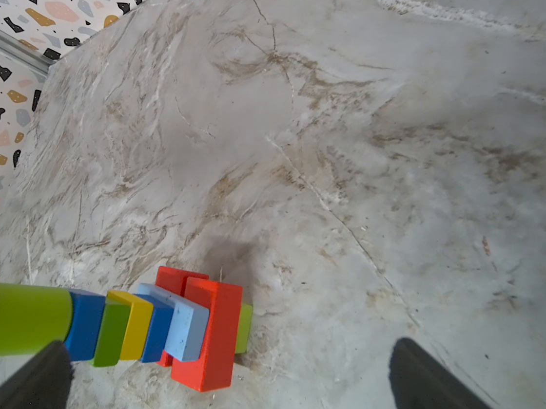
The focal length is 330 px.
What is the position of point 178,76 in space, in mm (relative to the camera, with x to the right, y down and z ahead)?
(-119, -151, 386)

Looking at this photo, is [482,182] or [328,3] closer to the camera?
[482,182]

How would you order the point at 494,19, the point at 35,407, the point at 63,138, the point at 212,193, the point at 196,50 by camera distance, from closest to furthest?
1. the point at 35,407
2. the point at 494,19
3. the point at 212,193
4. the point at 196,50
5. the point at 63,138

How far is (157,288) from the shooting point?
235mm

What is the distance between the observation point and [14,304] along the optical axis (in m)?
0.141

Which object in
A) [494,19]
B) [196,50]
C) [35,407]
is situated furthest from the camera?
[196,50]

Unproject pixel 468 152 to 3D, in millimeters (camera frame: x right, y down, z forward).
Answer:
(110, -29, 202)

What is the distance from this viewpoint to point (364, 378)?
0.203 m

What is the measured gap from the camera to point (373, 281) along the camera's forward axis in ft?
0.697

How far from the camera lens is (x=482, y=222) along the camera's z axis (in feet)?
0.628

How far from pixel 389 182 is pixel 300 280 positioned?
3.33 inches

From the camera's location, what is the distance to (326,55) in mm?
272

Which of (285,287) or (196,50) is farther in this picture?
(196,50)

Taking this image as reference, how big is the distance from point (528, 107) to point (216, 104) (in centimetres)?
24.7

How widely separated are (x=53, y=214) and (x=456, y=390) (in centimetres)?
54.6

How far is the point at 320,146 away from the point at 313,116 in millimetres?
26

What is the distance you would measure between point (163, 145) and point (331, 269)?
23.8 centimetres

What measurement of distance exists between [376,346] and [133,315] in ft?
0.459

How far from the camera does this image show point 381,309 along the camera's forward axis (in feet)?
0.677

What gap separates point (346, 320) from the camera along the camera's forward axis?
0.706 feet

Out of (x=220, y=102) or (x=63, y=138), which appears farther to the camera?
(x=63, y=138)

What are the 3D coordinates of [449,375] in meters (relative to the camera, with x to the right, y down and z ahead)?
(0.040, 0.037, 0.087)

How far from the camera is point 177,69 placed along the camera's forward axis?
39.0 cm
